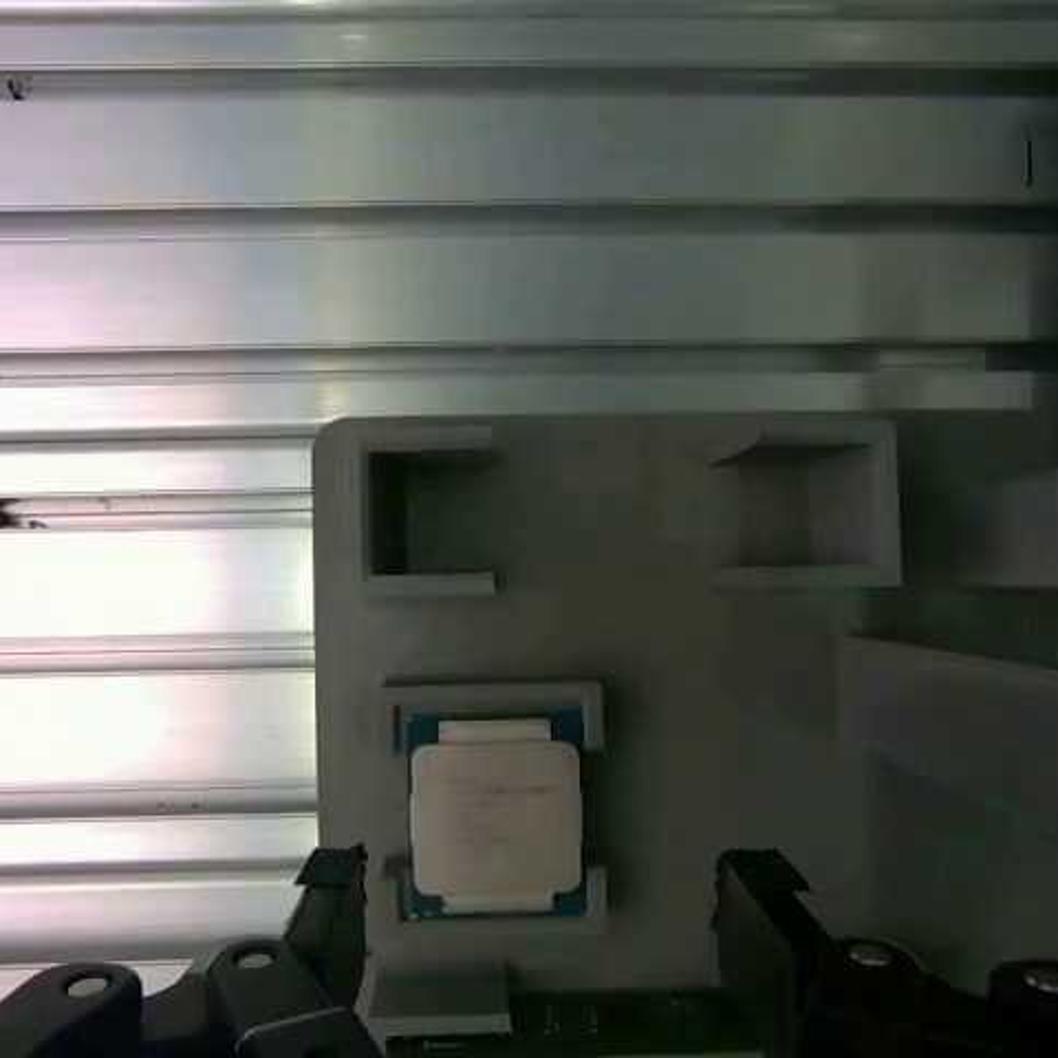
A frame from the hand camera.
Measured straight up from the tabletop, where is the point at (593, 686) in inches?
0.6
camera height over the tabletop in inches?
9.4
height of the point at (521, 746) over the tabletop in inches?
0.8
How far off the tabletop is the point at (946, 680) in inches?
2.2
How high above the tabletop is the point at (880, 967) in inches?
5.4
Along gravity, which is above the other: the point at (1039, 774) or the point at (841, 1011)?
point at (841, 1011)
